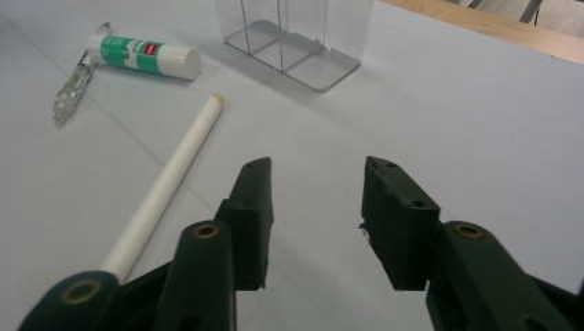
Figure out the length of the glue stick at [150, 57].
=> 10 centimeters
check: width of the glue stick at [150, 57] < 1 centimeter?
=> No
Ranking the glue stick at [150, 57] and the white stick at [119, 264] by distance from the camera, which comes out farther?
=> The glue stick
